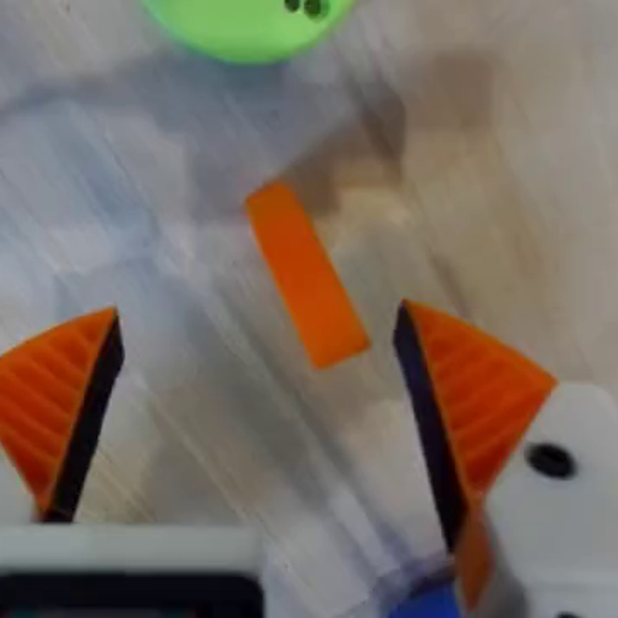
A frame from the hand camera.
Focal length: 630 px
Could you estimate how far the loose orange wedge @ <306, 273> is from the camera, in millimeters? 199 mm.
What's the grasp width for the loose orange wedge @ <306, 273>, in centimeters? 1.9 cm.
